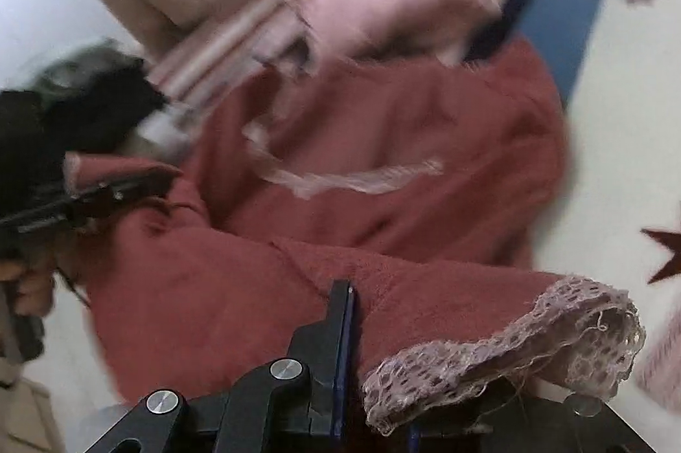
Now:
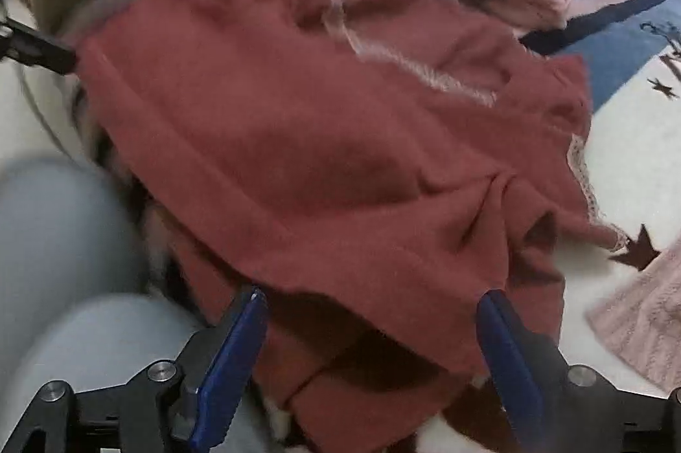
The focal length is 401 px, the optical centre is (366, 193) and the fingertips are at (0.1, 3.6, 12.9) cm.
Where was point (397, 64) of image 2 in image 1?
[335, 188]
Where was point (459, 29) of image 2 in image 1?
[387, 96]
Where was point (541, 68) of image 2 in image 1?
[483, 86]
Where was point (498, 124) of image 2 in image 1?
[455, 195]
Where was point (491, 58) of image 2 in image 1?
[431, 107]
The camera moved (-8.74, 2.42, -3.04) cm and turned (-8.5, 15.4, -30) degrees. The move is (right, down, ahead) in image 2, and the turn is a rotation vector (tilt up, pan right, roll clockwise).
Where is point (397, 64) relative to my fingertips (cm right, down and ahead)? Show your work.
Same point in image 1: (335, 188)
Lens distortion: small
With the camera's turn undone = (335, 188) rotated by (8.5, -15.4, 30) degrees = (248, 83)
Shift in x = 248 - 397 = -149 px
Pixels from centre = 248 - 366 = -118 px
Depth = (focal length * move right - pixels from centre * move ahead) / shift = (401 * (-8.74) - (-118) * (-3.04)) / (-149) = (-3504.74 - 358.72) / (-149) = -3863.46 / (-149) = 25.9 cm
Right of the camera ~ 2.1 cm
Down from the camera ~ -8.7 cm
From the fingertips = (right, down, depth) - fingertips = (2.1, -8.7, 25.9) - (0.1, 3.6, 12.9) = (2.0, -12.3, 13.0) cm
Would the fingertips close on that exact spot? no
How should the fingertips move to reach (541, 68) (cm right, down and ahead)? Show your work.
Same point in image 1: (483, 86)
Lens distortion: too large to triangulate
Estimated depth ~ 26.3 cm
Right of the camera ~ 12.8 cm
Down from the camera ~ -9.2 cm
From the fingertips = (right, down, depth) - fingertips = (12.8, -9.2, 26.3) - (0.1, 3.6, 12.9) = (12.7, -12.8, 13.4) cm
Would the fingertips close on that exact spot? no
